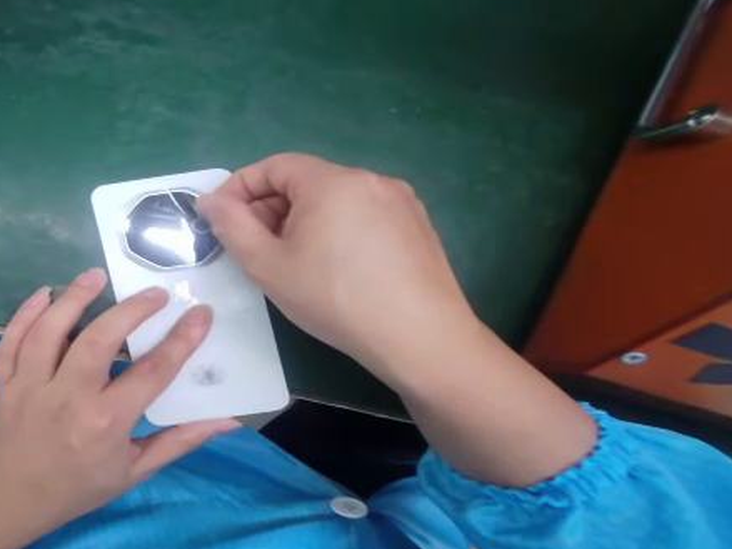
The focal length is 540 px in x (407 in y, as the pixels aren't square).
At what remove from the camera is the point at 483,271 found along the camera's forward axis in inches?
13.26

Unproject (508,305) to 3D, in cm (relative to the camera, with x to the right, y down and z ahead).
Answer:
(6.5, 2.3, 34.1)

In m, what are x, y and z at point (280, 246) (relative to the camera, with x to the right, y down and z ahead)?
(-0.031, -0.016, 0.230)

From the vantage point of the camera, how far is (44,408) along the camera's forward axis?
0.681ft

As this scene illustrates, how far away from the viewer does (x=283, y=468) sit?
0.35 metres

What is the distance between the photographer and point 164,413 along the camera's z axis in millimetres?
257

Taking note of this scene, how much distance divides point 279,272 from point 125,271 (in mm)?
85

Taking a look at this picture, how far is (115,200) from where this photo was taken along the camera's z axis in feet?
0.84

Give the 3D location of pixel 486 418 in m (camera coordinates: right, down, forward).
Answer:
(0.040, 0.070, 0.234)

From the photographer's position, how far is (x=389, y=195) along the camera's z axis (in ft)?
0.77

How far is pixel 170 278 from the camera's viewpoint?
26.6 cm

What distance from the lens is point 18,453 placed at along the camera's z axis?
0.662 ft

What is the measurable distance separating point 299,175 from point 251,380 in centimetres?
13.4

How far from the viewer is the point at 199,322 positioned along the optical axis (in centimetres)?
26.0

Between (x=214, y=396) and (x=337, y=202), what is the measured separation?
0.451 ft

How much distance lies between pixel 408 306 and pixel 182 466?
20.7cm
